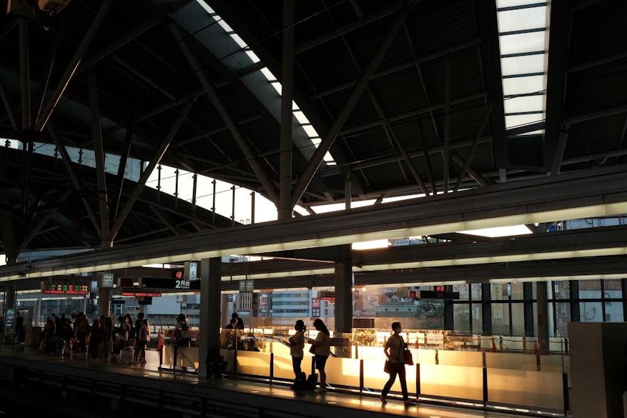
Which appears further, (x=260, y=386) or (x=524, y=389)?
(x=260, y=386)

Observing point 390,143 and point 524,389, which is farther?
point 390,143

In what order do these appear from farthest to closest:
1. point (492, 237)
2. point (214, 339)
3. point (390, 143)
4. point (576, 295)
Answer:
point (576, 295)
point (390, 143)
point (492, 237)
point (214, 339)

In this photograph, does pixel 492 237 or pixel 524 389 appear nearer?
pixel 524 389

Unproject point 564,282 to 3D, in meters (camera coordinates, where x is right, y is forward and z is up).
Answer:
(14.24, 34.26, -4.19)

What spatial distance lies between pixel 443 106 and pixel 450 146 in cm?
334

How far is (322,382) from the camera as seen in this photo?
13.2 meters

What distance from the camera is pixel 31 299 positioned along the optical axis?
2696 inches

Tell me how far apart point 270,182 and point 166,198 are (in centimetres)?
1892

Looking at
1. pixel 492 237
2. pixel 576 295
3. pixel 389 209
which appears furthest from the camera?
pixel 576 295

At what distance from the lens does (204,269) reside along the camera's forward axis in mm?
17253

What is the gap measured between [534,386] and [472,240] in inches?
426

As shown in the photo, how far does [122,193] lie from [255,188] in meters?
9.43

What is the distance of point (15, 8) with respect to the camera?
19.1 ft

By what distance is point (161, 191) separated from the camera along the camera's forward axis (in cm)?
3636

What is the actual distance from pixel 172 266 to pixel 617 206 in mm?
49210

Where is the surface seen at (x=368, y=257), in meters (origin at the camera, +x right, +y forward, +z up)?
(2.22, 24.14, -1.96)

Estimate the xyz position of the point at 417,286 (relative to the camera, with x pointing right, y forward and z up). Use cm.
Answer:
(710, 4082, -526)

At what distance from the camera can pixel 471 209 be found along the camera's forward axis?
1163 centimetres

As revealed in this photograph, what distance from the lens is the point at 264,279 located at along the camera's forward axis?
37.0 m

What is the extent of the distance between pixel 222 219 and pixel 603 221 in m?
22.3

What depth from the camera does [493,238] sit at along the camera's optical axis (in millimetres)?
20696

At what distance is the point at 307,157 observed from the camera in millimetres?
28546
